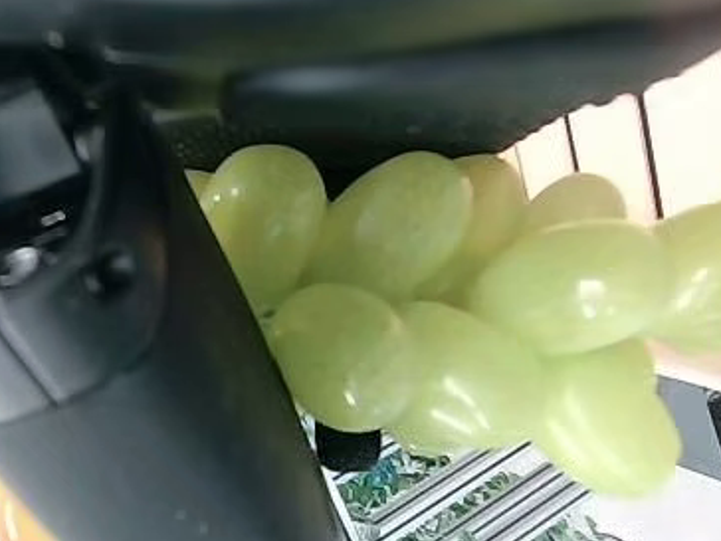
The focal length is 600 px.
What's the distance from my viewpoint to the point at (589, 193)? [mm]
The point at (589, 193) sits about 128 millimeters away.

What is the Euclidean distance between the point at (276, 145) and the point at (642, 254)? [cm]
It comes to 5.8 centimeters.

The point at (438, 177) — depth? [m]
It's roughly 0.104 meters from the lens.

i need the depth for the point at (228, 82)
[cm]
The depth is 6.4 centimeters.

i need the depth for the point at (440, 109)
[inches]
Depth: 3.2 inches.

